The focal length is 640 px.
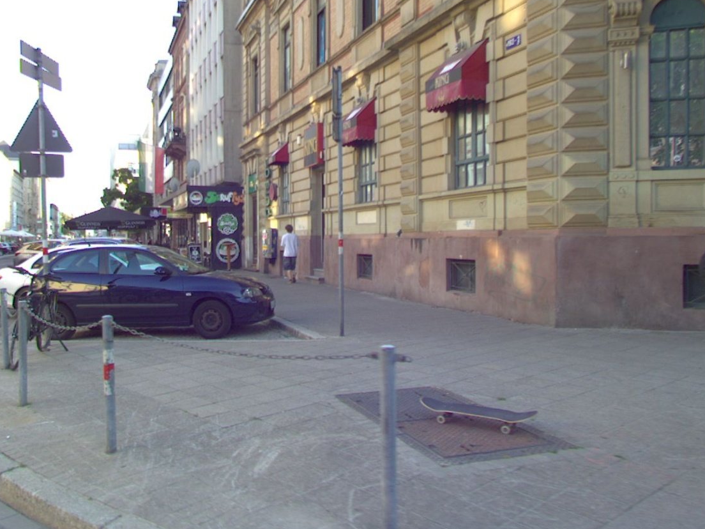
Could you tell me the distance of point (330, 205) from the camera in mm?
17351

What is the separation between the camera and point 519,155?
1007cm

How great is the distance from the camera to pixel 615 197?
9005 mm

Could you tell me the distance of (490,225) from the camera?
10.6 meters

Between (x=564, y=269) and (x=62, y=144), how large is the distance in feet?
23.0

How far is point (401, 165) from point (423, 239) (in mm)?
1794

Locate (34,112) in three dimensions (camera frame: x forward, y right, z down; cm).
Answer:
(798, -426, -199)

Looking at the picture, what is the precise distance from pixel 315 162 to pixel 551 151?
9.36 meters

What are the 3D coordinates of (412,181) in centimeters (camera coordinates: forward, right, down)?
(1275, 113, -159)

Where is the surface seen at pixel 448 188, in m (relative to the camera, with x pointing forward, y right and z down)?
(11.61, 1.66, -1.31)

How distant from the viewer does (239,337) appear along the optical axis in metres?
9.14

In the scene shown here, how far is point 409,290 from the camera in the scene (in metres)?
13.0

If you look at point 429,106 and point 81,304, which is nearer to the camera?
point 81,304

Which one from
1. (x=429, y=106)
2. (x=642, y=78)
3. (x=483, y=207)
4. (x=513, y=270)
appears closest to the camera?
(x=642, y=78)

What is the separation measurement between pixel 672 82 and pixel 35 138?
8462mm

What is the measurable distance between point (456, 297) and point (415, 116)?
3.63 m

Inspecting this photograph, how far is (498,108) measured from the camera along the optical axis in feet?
34.2

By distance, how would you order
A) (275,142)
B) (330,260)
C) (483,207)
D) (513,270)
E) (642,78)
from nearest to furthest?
(642,78), (513,270), (483,207), (330,260), (275,142)

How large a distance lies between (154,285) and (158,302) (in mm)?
252

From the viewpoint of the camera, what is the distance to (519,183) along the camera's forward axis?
1002 cm

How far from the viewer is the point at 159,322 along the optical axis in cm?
918

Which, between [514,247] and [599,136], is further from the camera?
[514,247]
